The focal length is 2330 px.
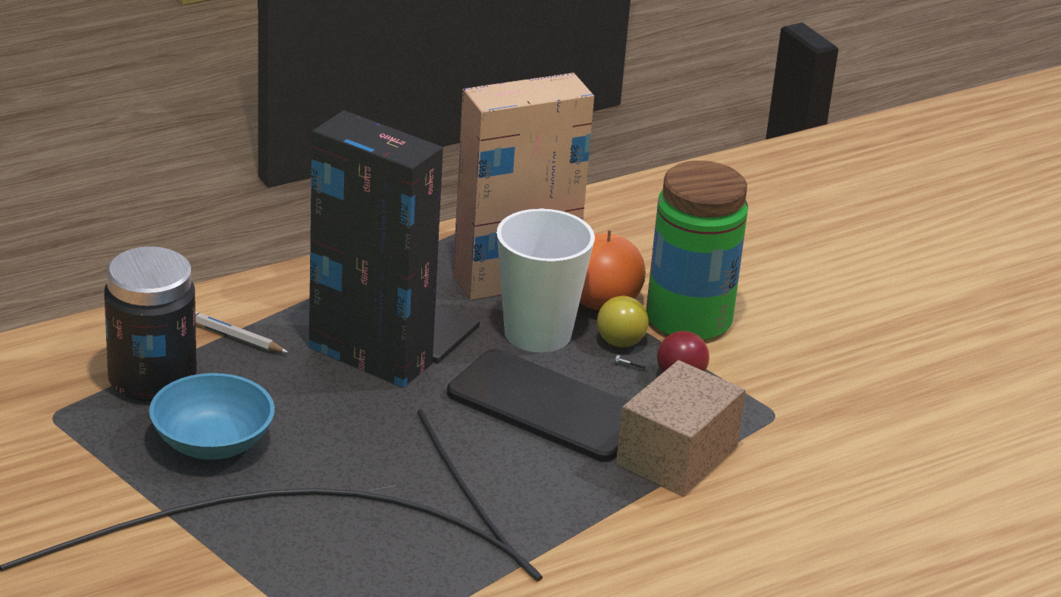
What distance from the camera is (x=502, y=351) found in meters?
1.78

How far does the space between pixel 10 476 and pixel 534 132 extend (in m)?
0.47

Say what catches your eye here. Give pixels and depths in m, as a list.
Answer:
- cup (542, 276): 1.747 m

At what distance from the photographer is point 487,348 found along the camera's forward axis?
5.898 ft

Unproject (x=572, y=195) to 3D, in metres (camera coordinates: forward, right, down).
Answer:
(1.834, 0.033, -0.082)

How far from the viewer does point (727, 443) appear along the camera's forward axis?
1.69 meters

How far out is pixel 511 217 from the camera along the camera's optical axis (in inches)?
70.32

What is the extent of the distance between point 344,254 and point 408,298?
5.9 cm

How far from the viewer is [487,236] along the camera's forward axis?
5.982 feet

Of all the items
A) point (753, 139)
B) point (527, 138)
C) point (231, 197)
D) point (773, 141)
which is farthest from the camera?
point (753, 139)

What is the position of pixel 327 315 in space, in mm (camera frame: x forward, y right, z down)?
(1755, -153, 13)

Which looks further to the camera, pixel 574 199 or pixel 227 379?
pixel 574 199

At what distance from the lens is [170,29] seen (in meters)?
3.55

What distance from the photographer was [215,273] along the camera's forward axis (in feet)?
9.84

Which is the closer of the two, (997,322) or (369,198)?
(369,198)

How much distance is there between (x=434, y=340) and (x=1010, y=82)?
72.7cm

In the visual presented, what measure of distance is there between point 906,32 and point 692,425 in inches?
86.00

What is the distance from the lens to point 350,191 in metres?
1.68
